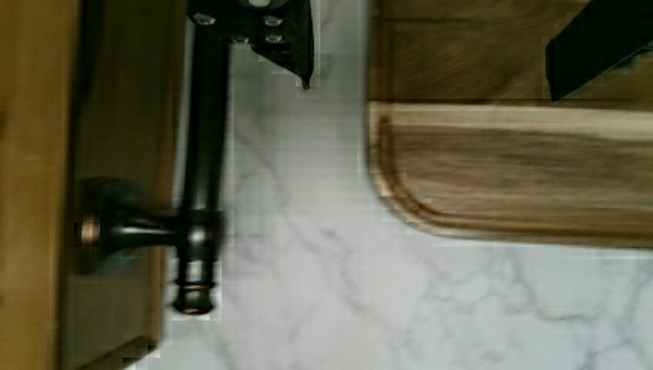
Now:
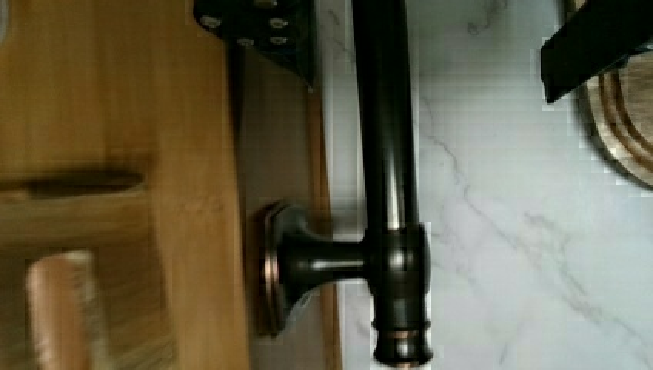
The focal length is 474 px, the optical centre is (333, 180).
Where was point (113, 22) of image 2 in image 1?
[2, 19]
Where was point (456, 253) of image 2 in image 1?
[268, 252]
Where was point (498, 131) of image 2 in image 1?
[312, 162]
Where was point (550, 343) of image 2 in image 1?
[328, 331]
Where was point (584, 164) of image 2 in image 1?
[369, 195]
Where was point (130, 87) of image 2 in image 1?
[4, 66]
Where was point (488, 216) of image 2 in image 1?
[296, 226]
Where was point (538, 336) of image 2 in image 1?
[319, 325]
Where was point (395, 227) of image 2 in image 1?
[197, 208]
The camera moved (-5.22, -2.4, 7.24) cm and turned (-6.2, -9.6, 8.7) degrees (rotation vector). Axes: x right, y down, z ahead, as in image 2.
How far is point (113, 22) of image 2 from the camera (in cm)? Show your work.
Same point in image 1: (2, 19)
Lens distortion: small
With the camera's turn undone = (2, 19) rotated by (6.2, 9.6, -8.7) degrees = (77, 23)
Shift in x = 77 − 113 = -36 px
Pixels from centre = 77 − 333 = -256 px
Depth = (focal length × move right − pixels from centre × move ahead) / shift = (474 × (-5.22) − (-256) × 7.24) / (-36) = (-2474.28 − (-1853.44)) / (-36) = -620.84 / (-36) = 17.2 cm
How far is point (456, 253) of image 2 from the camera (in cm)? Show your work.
Same point in image 1: (268, 252)
Lens distortion: small
With the camera's turn undone = (268, 252) rotated by (6.2, 9.6, -8.7) degrees = (355, 203)
Shift in x = 355 − 456 = -101 px
Pixels from centre = 355 − 333 = 22 px
Depth = (focal length × move right − pixels from centre × move ahead) / shift = (474 × (-5.22) − 22 × 7.24) / (-101) = (-2474.28 − 159.28) / (-101) = -2633.56 / (-101) = 26.1 cm
